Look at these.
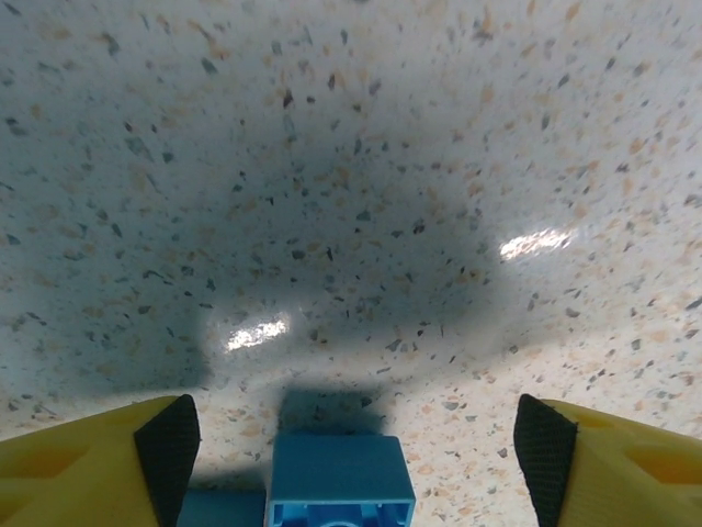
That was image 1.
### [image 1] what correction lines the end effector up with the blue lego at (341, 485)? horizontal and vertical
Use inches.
The offset is 0.1 inches to the left and 0.5 inches down.

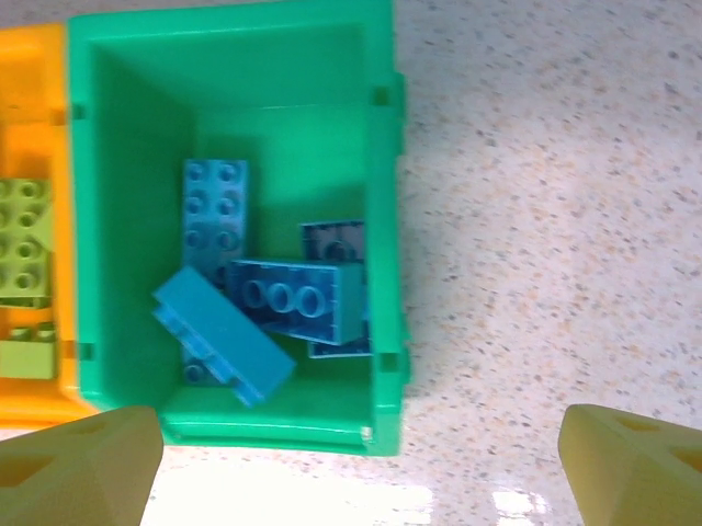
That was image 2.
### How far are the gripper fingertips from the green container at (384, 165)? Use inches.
Around 3.4 inches, I'd say.

